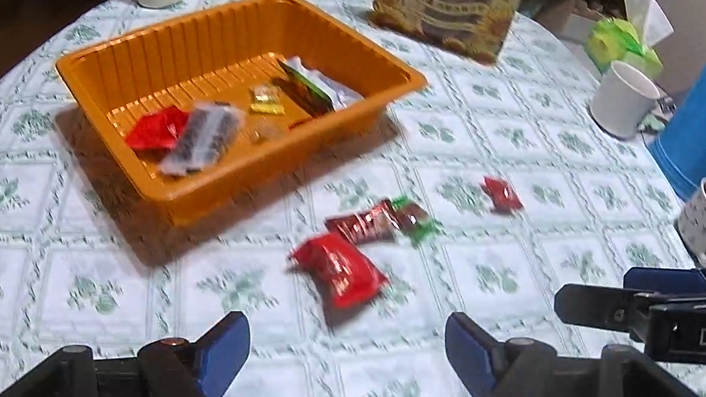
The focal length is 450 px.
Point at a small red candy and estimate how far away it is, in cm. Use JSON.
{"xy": [503, 194], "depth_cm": 38.8}
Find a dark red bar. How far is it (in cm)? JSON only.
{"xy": [364, 223], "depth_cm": 33.2}
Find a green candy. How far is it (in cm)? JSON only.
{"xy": [418, 218], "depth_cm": 34.8}
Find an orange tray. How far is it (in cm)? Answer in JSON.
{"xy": [168, 191], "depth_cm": 24.9}
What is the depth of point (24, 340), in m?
0.229
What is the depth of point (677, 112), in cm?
49.6
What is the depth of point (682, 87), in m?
1.019
